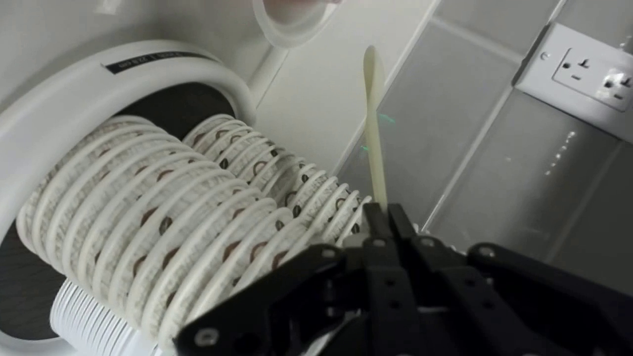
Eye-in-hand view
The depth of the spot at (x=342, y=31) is 37.4 cm.
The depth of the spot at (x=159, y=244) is 14.8 cm.
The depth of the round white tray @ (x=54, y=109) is 14.9 cm.
